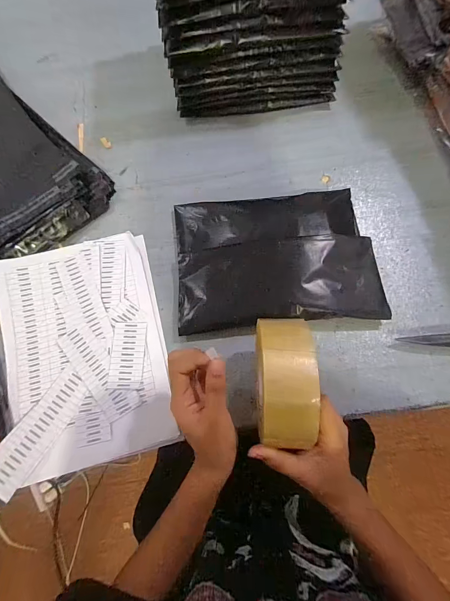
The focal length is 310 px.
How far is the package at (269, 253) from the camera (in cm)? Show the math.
Edges: (178, 269), (374, 254)
Real size: about 28.1 cm
Apparent size = sqrt((374 - 178)^2 + (269 - 254)^2) = 197 px
Distance = focal length * real size / apparent size = 310 * 28.1 / 197 = 44.2 cm
